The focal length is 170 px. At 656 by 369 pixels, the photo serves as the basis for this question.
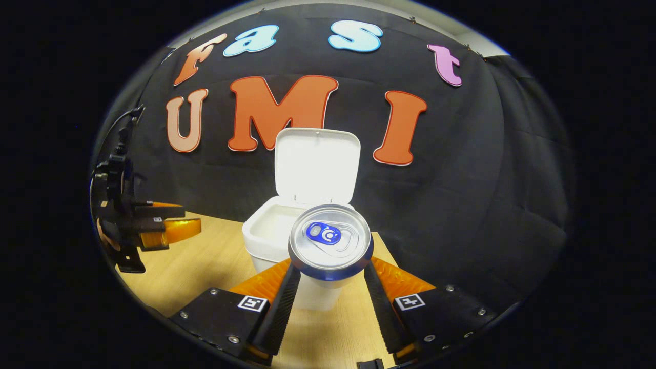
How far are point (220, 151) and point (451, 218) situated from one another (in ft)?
3.121

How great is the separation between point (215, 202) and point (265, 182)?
302 millimetres

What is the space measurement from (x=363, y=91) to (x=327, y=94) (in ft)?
0.357

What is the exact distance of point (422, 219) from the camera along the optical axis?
61.0cm

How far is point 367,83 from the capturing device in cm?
39.1

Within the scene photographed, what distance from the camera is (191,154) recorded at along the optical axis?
48.1cm

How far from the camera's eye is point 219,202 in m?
0.615

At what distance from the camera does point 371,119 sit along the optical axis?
454mm

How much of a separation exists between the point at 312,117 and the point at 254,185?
1.129 ft

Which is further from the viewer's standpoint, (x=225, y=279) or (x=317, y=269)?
(x=225, y=279)

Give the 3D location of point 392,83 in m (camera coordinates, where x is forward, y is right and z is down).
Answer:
(0.386, 0.200, -0.373)

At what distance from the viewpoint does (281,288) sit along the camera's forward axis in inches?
3.46

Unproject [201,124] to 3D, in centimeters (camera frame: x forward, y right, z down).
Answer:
(42.0, -46.9, -26.6)

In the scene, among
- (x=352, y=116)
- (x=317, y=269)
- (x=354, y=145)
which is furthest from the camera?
(x=352, y=116)

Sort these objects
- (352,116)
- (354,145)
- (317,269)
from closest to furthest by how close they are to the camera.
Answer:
(317,269) → (354,145) → (352,116)

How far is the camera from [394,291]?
7.8cm

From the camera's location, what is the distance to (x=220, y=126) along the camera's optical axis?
436 millimetres

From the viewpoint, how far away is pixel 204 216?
2.134ft

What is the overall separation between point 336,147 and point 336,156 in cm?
2.2

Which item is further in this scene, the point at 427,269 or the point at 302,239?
the point at 427,269

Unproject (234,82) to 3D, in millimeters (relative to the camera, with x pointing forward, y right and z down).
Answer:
(356, -304, -388)

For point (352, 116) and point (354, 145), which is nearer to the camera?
point (354, 145)

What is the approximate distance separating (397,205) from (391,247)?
25.2cm
